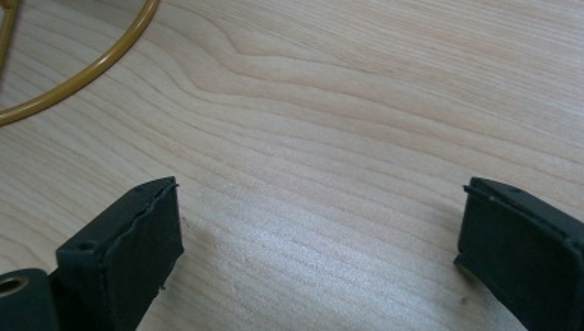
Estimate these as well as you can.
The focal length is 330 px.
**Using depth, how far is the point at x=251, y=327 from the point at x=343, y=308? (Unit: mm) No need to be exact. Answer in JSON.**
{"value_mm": 27}

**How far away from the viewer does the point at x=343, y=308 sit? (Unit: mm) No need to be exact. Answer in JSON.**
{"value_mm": 94}

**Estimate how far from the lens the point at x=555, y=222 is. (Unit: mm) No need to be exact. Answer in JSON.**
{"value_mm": 62}

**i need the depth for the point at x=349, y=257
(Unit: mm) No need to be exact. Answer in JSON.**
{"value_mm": 101}

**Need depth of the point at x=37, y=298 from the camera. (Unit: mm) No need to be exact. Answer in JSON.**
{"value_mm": 53}

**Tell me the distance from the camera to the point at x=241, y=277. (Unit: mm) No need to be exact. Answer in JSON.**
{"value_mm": 100}

